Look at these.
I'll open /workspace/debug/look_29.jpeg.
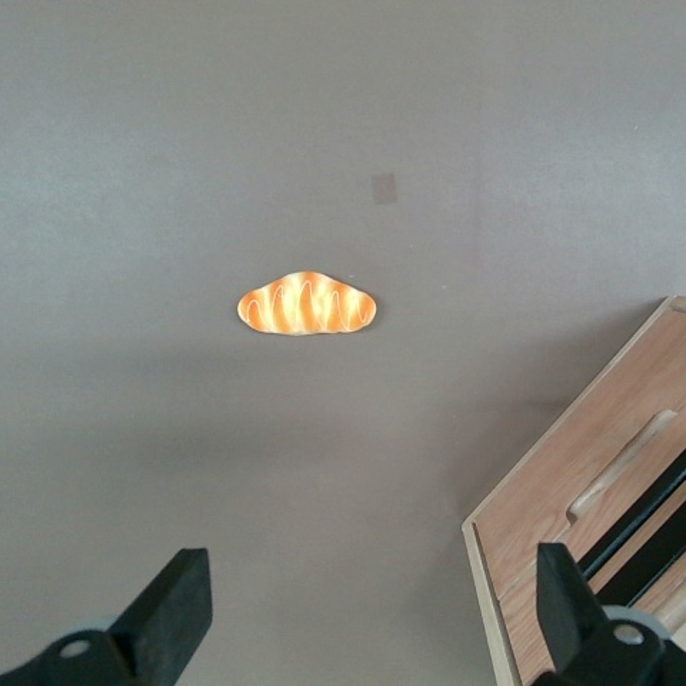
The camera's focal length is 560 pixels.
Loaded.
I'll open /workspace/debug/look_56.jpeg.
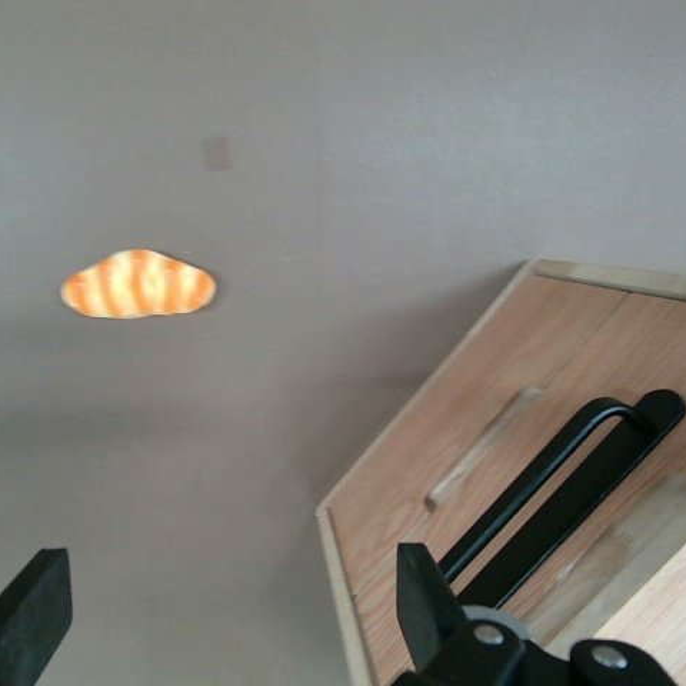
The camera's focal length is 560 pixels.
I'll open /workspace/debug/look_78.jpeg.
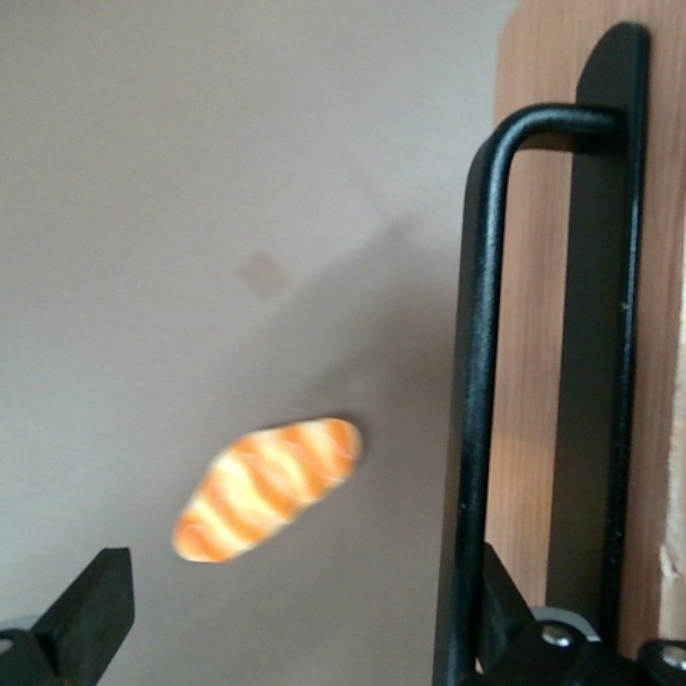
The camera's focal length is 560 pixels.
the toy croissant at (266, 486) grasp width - 7 cm
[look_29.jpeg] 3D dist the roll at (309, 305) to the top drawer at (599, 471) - 32 cm
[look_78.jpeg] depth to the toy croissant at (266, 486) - 38 cm
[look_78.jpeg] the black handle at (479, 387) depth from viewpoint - 13 cm
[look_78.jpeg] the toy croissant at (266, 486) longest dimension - 15 cm
